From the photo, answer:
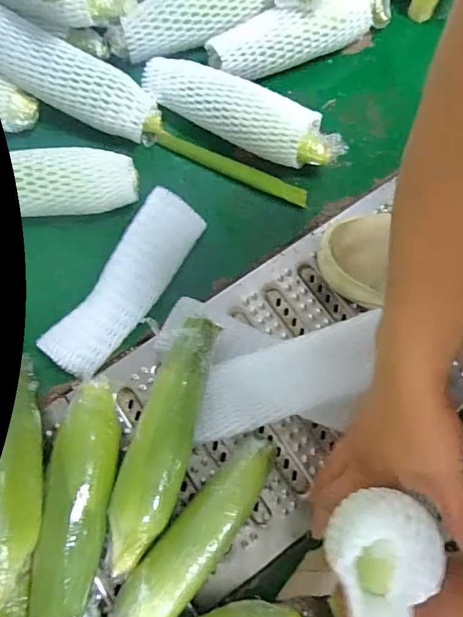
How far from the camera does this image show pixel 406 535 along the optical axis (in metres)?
0.230

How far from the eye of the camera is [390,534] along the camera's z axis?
22.5 cm

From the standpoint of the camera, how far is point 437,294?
0.902 feet

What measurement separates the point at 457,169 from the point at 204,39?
1.441 feet

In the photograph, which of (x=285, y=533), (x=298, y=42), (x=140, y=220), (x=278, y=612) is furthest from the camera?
(x=298, y=42)

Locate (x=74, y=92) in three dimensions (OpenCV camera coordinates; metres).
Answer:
(-0.178, -0.246, 0.511)

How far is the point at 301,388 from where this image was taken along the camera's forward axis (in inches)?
16.70

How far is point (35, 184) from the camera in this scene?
1.530ft

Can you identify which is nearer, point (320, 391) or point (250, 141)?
point (320, 391)

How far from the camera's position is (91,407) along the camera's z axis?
0.415 meters

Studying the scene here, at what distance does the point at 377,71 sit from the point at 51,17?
0.408 m

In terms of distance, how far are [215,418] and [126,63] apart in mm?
467

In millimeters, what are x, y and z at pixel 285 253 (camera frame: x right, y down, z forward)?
(61, -62, 511)

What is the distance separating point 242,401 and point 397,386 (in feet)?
0.576

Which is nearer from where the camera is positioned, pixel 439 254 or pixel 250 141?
pixel 439 254

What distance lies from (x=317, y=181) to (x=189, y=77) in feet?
0.622

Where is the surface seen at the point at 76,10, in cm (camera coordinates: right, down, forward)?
(-17.3, -33.1, 50.0)

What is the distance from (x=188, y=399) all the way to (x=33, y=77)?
0.402 meters

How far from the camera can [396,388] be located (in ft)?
0.975

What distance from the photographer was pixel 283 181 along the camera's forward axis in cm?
53.4

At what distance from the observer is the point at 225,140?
1.782ft

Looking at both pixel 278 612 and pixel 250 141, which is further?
pixel 250 141

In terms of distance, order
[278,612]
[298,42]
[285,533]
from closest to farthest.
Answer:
[278,612] < [285,533] < [298,42]
